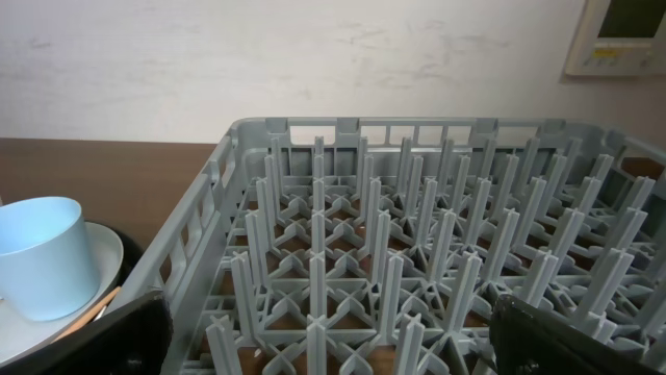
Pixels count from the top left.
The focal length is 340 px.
Rotate the picture 90 degrees clockwise: which edge, top or bottom, is the blue cup now closer to?
Answer: Top
Seen through the back of a slide of this image, which side holds the plate at (x=26, y=334), right or left?
Answer: Right
To centre the plate at (x=26, y=334), which direction would be counterproductive to pan, right or left?
Answer: Right
Which side of the blue cup is its near side to the gripper, left or right, as the camera sees it?
Answer: Right
